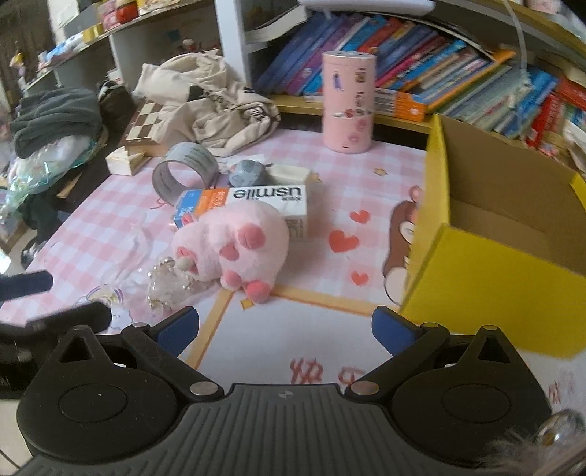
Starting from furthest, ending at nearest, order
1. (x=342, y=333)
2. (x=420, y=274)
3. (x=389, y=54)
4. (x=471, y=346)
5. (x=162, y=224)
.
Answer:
1. (x=389, y=54)
2. (x=162, y=224)
3. (x=342, y=333)
4. (x=420, y=274)
5. (x=471, y=346)

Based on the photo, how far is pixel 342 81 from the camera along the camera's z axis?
340 mm

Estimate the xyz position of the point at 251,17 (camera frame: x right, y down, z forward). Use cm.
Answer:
(-6.6, -47.4, 42.4)

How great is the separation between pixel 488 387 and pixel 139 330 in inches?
4.20

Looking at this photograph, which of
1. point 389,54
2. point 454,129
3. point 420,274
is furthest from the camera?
point 389,54

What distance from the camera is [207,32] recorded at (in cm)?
63.6

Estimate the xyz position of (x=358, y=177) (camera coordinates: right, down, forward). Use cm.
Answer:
(10.9, -9.6, 38.0)

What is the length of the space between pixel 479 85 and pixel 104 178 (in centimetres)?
76.8

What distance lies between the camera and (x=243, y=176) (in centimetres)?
31.0

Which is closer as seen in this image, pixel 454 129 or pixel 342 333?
pixel 342 333

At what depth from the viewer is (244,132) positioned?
449 mm

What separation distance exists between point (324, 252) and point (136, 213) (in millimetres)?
280

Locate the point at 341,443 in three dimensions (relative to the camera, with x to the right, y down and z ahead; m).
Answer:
(0.010, 0.035, 0.038)

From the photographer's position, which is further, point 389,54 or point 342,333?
point 389,54

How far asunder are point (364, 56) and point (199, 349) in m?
0.425

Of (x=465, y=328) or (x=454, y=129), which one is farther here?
(x=454, y=129)

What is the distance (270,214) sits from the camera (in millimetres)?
228

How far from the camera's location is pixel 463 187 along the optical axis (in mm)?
312

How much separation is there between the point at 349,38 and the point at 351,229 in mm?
388

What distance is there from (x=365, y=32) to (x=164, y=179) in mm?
446

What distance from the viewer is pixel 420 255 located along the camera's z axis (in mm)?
202

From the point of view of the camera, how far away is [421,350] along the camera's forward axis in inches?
2.75

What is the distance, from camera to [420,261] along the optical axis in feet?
0.631
